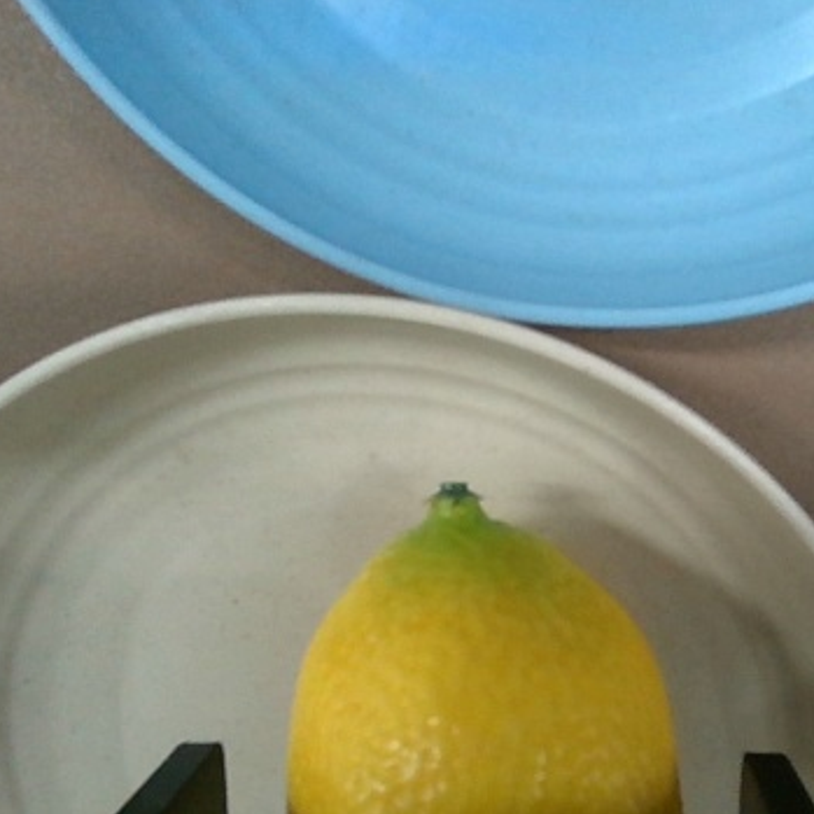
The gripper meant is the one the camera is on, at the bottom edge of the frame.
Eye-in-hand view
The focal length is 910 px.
Input: Vertically, in the tool's frame, how far is it from the tool tip's line to the lemon?
Output: 2.7 cm up
